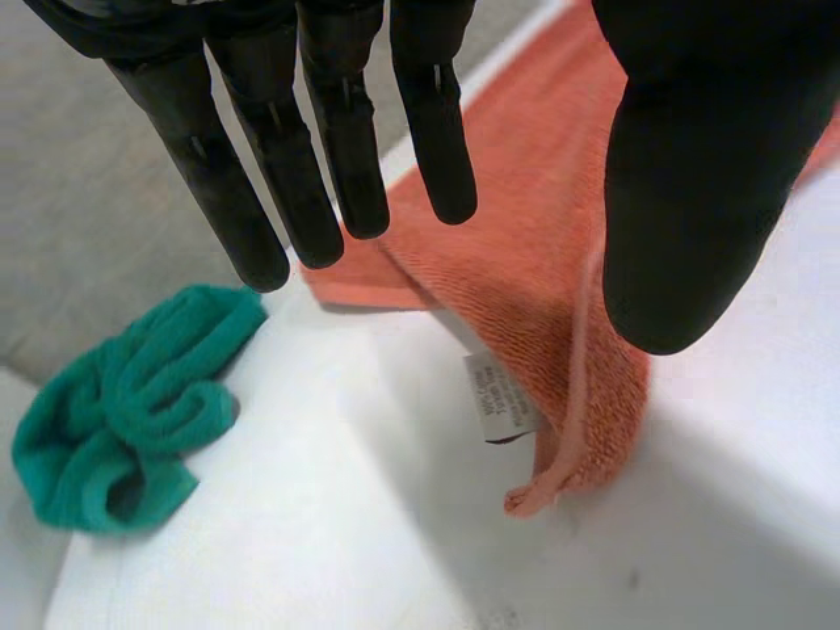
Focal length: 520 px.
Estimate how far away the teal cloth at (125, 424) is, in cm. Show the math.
Real span: about 22.9 cm
Edges: (65, 528), (206, 286)
Span in pixels = sqrt((206 - 65)^2 + (528 - 286)^2) = 280 px
Depth = focal length * real span / span in pixels = 520 * 22.9 / 280 = 42.5 cm
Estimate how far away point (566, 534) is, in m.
0.161
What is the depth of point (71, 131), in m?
0.545
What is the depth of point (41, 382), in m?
0.602
